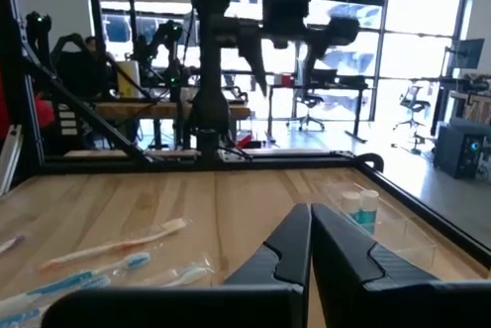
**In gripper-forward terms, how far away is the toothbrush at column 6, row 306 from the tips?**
About 14.6 cm, forward only.

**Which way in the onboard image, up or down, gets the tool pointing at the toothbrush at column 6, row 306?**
The gripper should go down.

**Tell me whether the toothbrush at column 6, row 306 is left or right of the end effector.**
That's left.

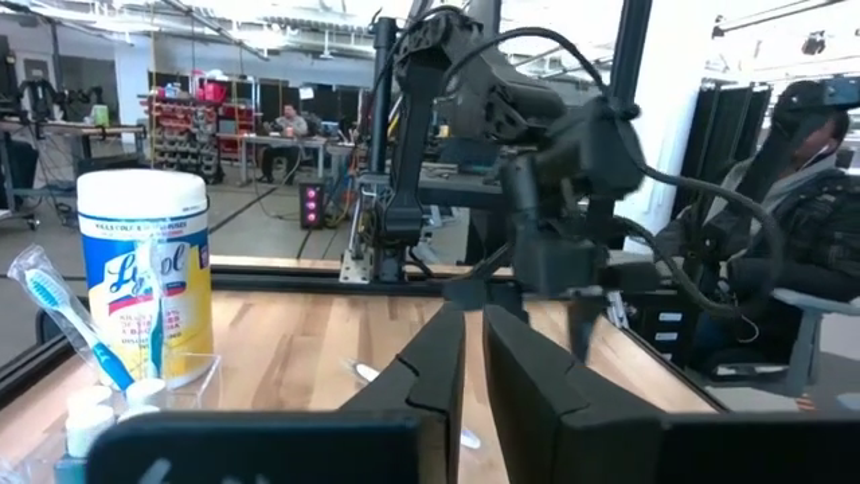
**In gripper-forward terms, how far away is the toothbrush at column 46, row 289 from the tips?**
About 16.9 cm, forward only.

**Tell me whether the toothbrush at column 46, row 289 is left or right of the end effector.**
That's left.

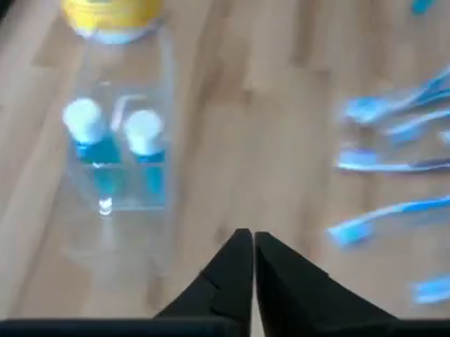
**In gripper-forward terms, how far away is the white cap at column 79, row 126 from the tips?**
About 13.6 cm, forward only.

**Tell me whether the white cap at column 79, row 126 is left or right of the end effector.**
That's left.

